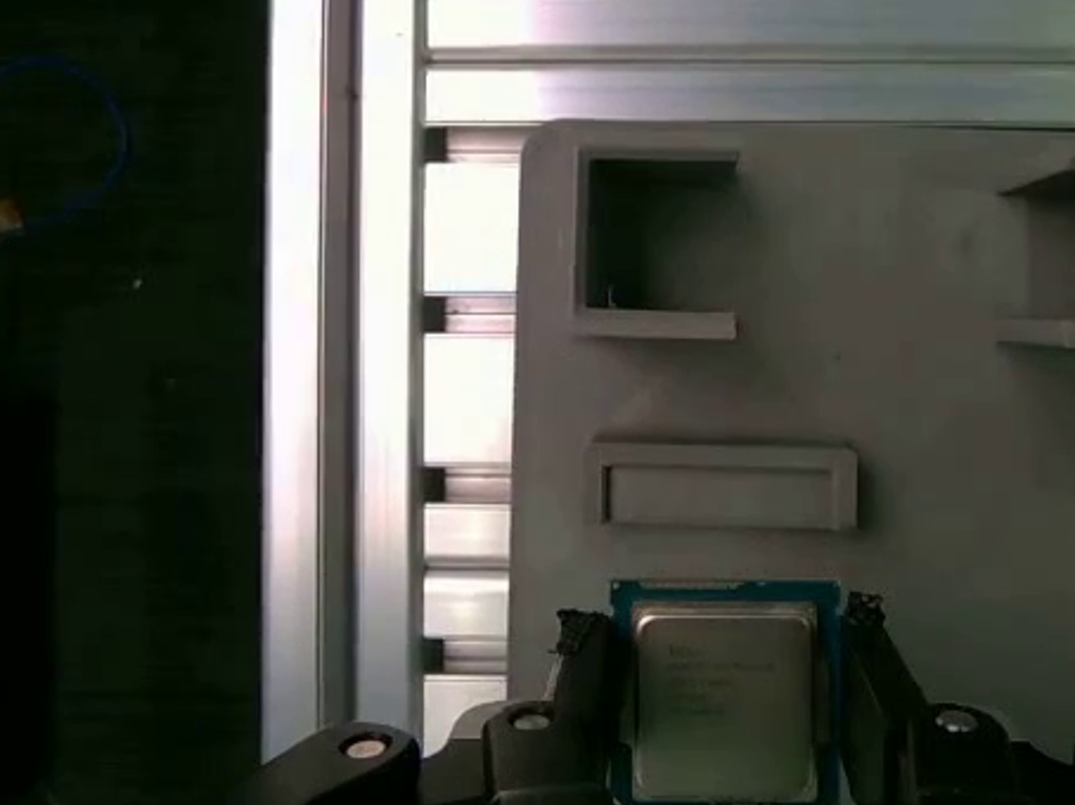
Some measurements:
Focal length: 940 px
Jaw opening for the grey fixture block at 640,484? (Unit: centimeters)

1.7

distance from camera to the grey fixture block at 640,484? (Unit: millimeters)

201

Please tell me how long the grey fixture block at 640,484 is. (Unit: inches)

2.2

